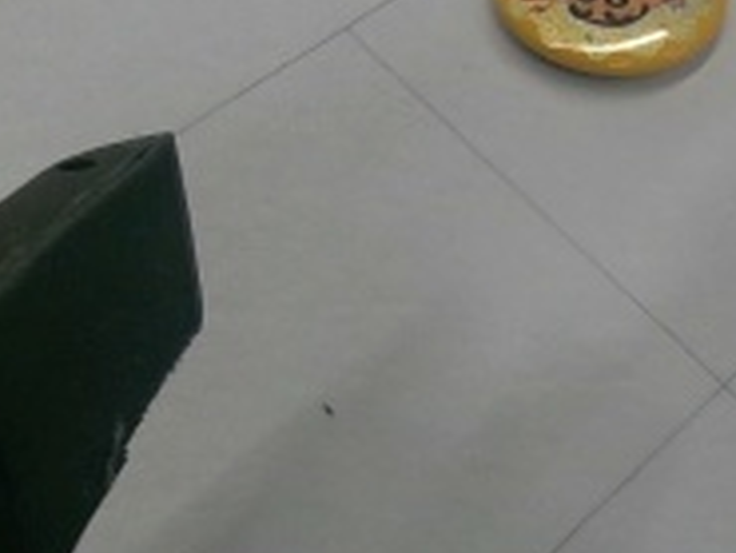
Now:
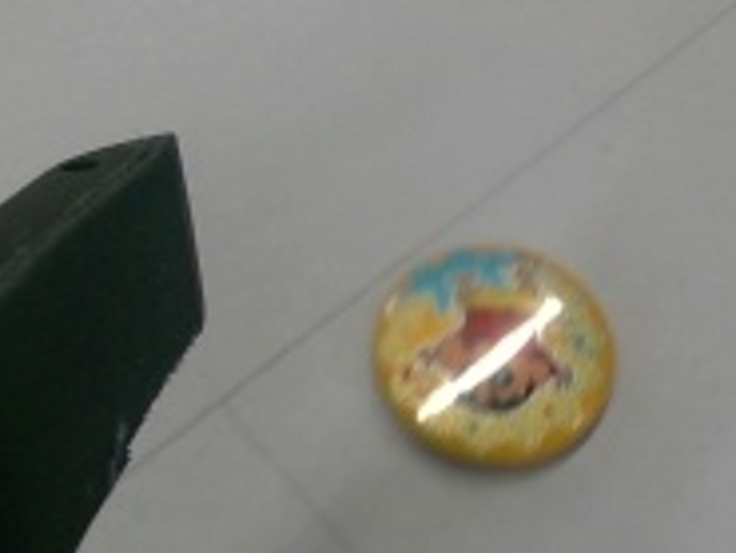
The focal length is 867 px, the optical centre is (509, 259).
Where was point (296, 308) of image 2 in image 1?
out of view
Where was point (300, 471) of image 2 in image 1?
[423, 82]
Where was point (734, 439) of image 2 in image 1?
out of view
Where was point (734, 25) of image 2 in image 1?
out of view
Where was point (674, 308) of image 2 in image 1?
out of view
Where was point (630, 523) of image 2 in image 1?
out of view
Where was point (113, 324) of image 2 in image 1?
on the gripper
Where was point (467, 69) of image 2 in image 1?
out of view
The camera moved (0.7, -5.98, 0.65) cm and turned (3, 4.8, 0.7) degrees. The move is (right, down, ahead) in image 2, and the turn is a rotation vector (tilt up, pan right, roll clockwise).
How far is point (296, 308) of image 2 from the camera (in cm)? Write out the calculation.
Match in image 1: out of view, so can't triangulate
Estimated depth ≈ 16.3 cm
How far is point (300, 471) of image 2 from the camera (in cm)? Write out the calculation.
Match in image 1: (423, 82)
Lens distortion: small
Corrected for the turn = (423, 82) rotated by (-3, -4.8, -0.7) degrees = (348, 129)
Parallax in y = 129 - 471 = -342 px
Pixels from centre = 129 - 259 = -130 px
Depth = (focal length * move down - pixels from centre * move ahead) / parallax = (867 * (-5.98) - (-130) * 0.65) / (-342) = (-5184.66 - (-84.5)) / (-342) = -5100.16 / (-342) = 14.9 cm
